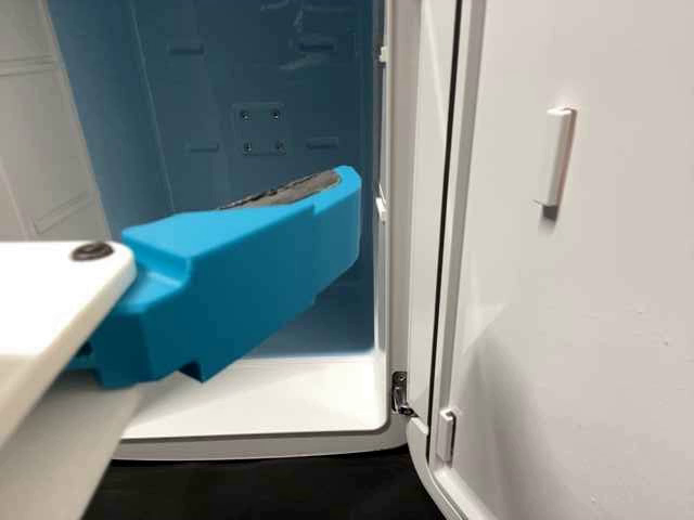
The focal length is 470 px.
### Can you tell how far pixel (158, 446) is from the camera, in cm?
That's 35 cm.

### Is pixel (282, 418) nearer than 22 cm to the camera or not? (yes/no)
No.

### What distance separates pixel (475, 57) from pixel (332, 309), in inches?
Straight line: 12 in.

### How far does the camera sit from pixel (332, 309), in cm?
Estimated at 47 cm.

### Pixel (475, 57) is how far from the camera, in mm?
About 191 mm from the camera.

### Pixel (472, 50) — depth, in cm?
19 cm.

